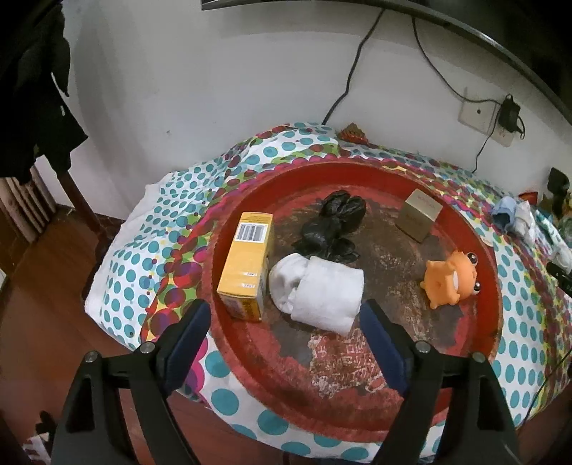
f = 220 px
At what distance from the camera does the point at (x=286, y=240) appear? Give it in inches. Just the number. 9.8
camera to the point at (x=232, y=376) distance pls
Give it in inches. Just the number. 6.2
From this vantage point, how far off is the point at (x=451, y=111)? Give it in inches. Just the number. 11.7
Estimate the true distance between the point at (x=439, y=247) and the point at (x=121, y=104). Give it in inches. Just the number. 35.5
the point at (x=121, y=104) further from lens than the point at (x=261, y=144)
(Y/N) Y
In this image, is the point at (x=364, y=367) over 3in away from the camera? (Y/N) Y
What distance is the point at (x=439, y=247) from the camera at? Give it in inches. Just the number. 9.4
what's the real distance the point at (x=261, y=144) to the point at (x=364, y=367)
Give it in inches. Just the number. 14.8
